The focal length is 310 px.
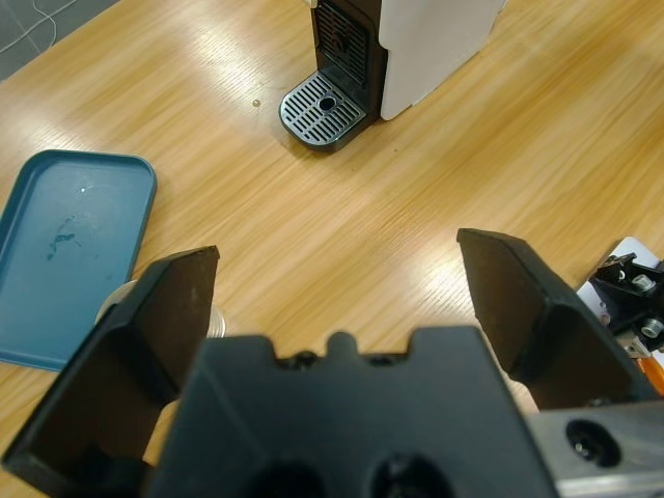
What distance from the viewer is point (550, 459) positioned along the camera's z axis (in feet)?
0.142

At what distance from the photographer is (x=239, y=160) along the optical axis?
0.359 metres

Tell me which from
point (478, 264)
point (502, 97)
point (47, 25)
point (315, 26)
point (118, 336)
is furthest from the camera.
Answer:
point (47, 25)

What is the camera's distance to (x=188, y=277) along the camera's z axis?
10.0 cm

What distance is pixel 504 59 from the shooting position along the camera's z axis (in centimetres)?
38.6

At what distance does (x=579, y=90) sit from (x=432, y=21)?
0.774ft

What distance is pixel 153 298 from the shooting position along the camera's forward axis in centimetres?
8.1

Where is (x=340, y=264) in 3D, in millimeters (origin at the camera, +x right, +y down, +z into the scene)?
(2, -5, 328)

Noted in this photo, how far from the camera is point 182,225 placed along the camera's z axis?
1.121ft

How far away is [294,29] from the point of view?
40.4 cm

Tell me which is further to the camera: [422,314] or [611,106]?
[611,106]

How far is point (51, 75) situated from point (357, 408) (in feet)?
1.934

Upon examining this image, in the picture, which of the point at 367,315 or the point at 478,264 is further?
the point at 367,315

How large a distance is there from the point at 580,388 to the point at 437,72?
381mm

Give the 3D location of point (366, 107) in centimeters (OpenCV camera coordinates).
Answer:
(3.0, -17.7, 33.7)

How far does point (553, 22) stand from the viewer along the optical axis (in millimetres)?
400

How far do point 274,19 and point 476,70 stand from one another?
274 millimetres

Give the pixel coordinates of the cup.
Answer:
(213, 321)
